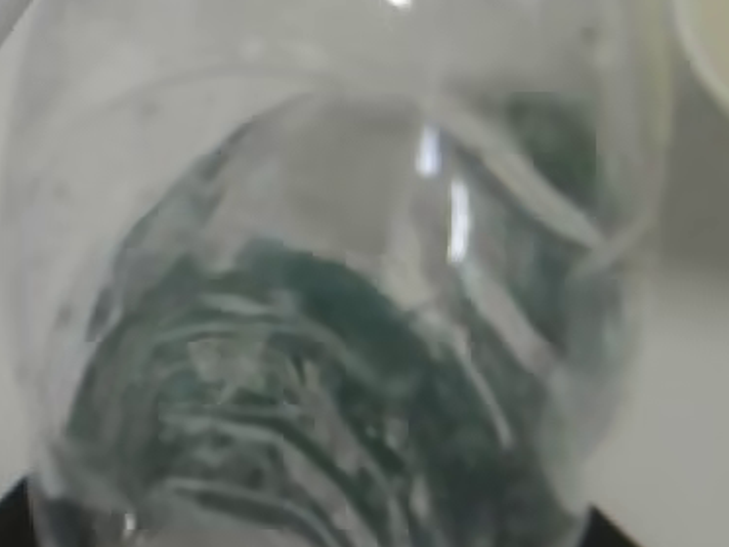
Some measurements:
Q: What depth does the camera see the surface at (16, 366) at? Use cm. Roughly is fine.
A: About 33 centimetres
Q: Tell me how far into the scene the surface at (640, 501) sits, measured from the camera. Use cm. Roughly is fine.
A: About 23 centimetres
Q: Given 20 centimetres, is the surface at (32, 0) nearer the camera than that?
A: No
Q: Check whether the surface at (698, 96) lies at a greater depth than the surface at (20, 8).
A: No
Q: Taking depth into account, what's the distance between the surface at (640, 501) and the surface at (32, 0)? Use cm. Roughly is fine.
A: About 34 centimetres
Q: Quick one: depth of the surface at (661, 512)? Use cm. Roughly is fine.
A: About 23 centimetres
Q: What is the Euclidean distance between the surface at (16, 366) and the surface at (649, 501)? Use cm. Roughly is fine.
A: About 21 centimetres
